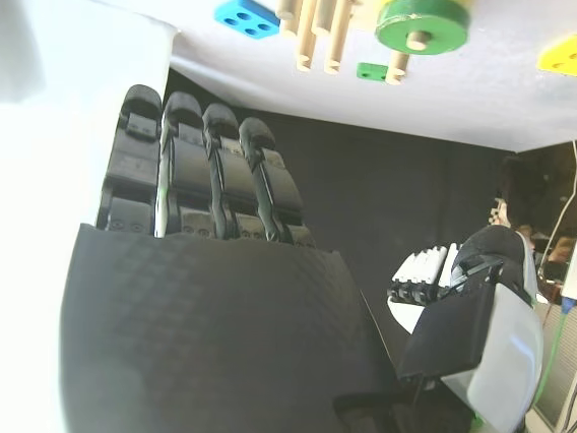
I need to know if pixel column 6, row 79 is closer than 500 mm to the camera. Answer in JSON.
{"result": true}
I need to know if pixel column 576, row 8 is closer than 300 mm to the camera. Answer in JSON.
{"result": true}
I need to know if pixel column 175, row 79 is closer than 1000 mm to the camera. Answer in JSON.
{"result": true}
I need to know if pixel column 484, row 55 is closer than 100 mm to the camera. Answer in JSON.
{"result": false}
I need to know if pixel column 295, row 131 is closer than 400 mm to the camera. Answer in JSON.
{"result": false}
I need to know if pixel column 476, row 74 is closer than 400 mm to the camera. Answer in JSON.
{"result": true}
